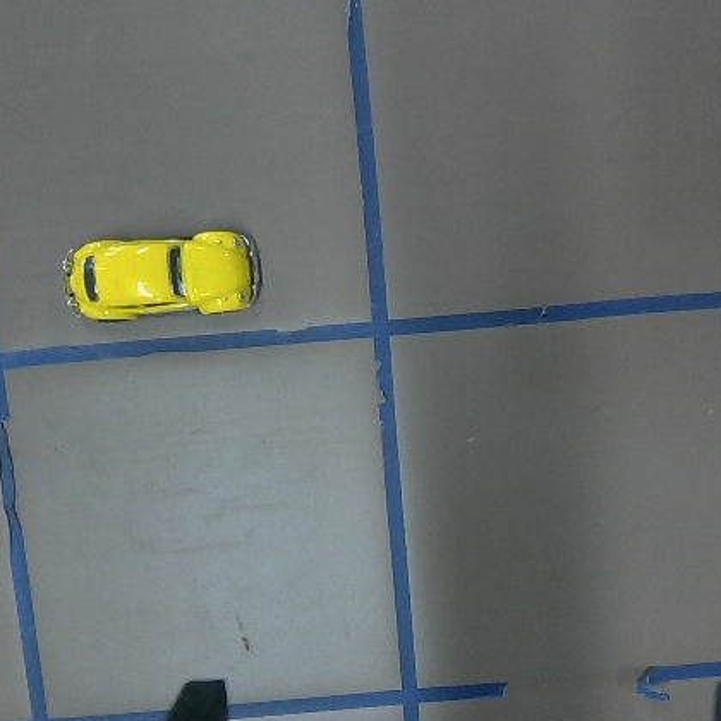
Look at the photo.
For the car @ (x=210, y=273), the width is four centimetres.
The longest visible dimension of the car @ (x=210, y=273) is eleven centimetres.
